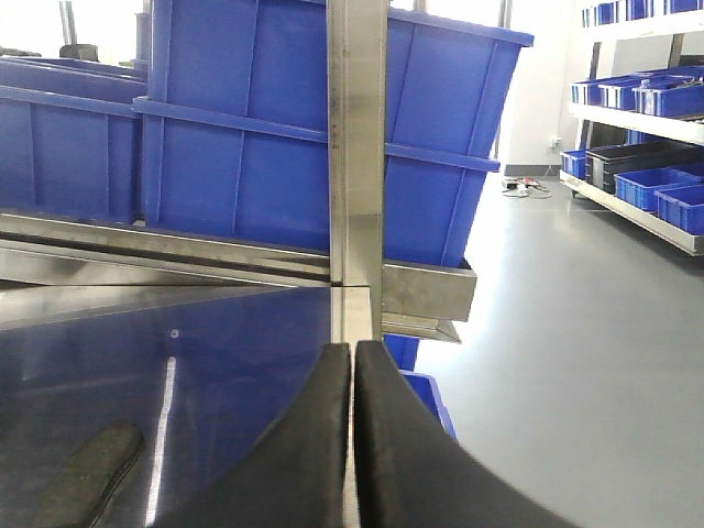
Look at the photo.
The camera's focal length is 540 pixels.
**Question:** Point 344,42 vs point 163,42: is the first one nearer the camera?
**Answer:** Yes

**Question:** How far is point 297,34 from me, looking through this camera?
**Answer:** About 651 millimetres

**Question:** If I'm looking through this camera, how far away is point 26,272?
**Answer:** About 646 millimetres

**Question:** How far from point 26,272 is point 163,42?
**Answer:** About 315 millimetres

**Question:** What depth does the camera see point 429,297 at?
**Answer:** About 707 millimetres

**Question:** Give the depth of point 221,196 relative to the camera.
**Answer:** About 714 millimetres

